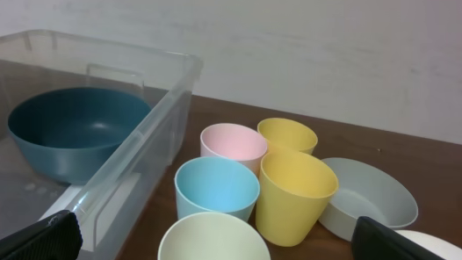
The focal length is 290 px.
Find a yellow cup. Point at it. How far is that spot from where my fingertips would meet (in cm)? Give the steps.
Where the fingertips would meet: at (211, 237), depth ~ 9.5 cm
Yellow cup: at (297, 177), depth ~ 32.2 cm
Ahead = object depth - fingertip depth = 32.2 - 9.5 = 22.7 cm
Right of the fingertips ~ 9.7 cm
Down from the fingertips ~ 1.6 cm
Distance = sqrt(ahead**2 + right**2 + down**2) = sqrt(22.7**2 + 9.7**2 + 1.6**2) = 24.7 cm
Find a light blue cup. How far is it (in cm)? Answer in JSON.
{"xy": [217, 184], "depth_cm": 29.6}
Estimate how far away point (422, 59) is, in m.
0.51
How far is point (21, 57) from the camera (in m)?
0.40
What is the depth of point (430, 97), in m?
0.54
